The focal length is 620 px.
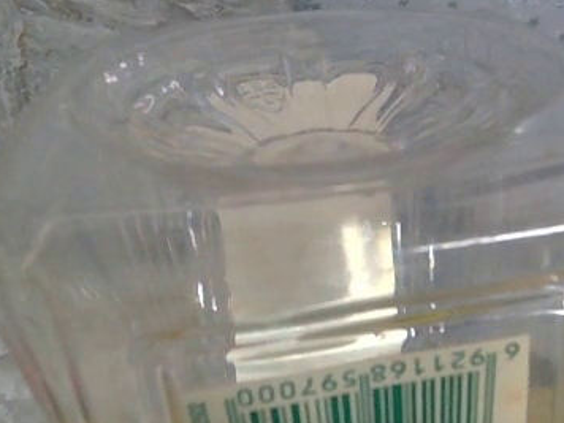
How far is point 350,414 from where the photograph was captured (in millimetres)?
40

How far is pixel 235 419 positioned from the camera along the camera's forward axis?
0.041 metres

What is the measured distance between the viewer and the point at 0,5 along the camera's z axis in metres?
0.413

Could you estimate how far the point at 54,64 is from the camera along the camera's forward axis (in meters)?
0.423

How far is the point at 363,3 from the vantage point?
2.250 feet

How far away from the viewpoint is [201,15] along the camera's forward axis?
54.6 centimetres

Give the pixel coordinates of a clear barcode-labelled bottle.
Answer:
[350, 346]
